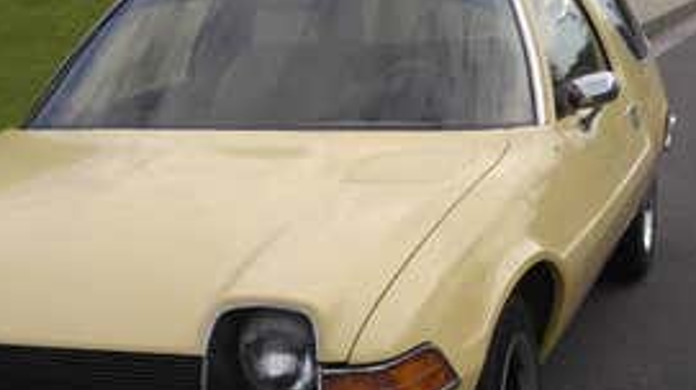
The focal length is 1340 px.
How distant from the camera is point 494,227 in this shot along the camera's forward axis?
328 centimetres

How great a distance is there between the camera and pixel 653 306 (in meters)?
5.79

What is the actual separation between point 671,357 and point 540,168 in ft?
5.41

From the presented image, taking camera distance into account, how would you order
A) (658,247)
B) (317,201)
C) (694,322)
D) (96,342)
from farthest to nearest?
(658,247) → (694,322) → (317,201) → (96,342)

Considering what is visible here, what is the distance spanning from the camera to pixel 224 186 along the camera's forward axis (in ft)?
11.2

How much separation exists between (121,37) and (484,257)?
1.89 m

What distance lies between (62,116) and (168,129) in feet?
1.52

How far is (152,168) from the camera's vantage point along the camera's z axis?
362cm

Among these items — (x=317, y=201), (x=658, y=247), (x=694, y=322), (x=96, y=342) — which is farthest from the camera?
(x=658, y=247)

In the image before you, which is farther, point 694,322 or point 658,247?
point 658,247

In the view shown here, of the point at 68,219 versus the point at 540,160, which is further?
the point at 540,160

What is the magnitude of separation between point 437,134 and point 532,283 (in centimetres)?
51

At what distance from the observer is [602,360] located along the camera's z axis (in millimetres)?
5054

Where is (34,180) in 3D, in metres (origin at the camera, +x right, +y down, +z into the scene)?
(-0.85, -0.04, 3.61)

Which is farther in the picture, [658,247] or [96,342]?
[658,247]

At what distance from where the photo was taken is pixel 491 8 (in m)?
4.27

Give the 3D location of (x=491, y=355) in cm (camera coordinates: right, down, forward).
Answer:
(34, 38, 316)

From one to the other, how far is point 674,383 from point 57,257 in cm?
263

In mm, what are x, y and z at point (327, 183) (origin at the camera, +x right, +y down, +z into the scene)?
(-53, -29, 3401)

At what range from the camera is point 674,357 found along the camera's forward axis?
5.10 m

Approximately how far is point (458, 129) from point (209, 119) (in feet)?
2.49

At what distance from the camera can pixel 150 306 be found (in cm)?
280

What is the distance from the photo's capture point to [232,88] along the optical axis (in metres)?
4.18
